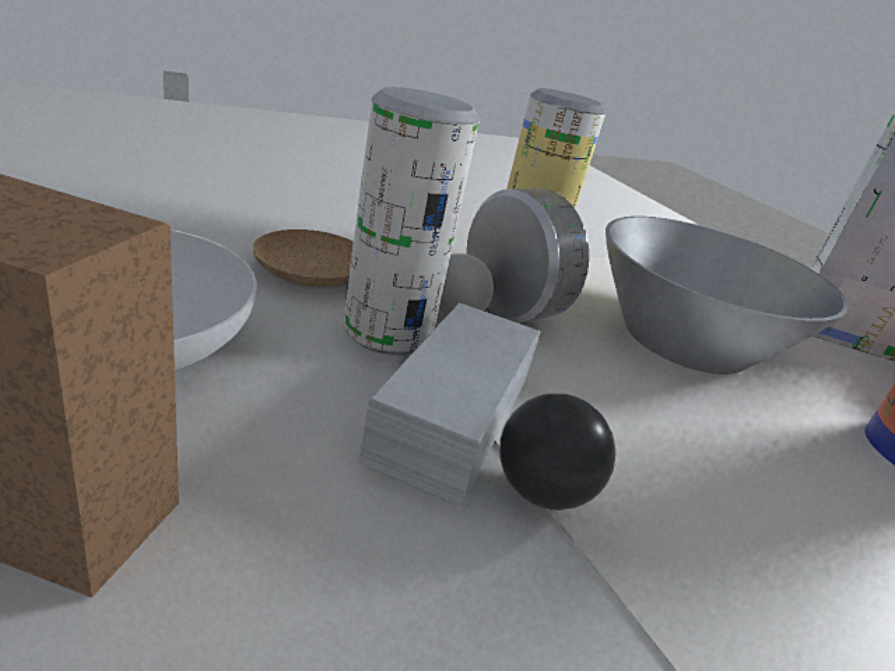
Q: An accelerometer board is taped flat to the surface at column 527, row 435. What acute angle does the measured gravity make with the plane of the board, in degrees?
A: 33
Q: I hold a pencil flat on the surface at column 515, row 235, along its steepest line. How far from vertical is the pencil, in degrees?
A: 0
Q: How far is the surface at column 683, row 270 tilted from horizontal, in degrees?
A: 59
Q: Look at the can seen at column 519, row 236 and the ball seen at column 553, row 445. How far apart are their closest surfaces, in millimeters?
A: 105
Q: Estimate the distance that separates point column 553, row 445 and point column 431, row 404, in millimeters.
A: 52
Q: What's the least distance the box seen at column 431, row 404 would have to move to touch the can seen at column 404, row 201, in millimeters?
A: 11
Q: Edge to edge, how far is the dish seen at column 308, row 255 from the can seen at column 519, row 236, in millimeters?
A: 66
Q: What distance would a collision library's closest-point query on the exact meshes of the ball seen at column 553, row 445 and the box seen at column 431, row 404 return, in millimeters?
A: 4
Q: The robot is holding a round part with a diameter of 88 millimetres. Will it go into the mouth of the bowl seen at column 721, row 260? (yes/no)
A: yes
